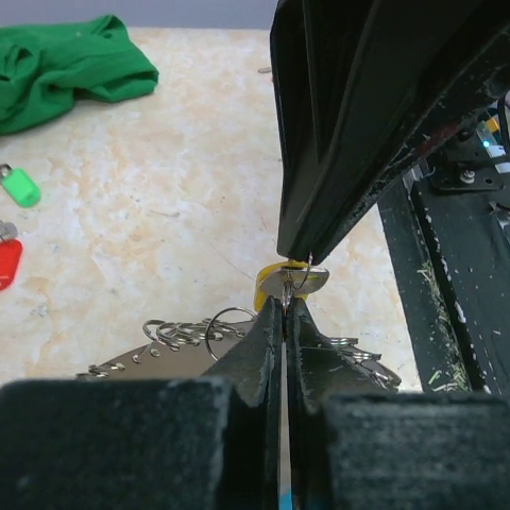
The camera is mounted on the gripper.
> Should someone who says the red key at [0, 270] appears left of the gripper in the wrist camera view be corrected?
no
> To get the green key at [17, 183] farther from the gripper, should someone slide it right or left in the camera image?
left
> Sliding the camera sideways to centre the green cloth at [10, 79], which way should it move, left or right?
left
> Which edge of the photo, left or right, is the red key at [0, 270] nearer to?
left
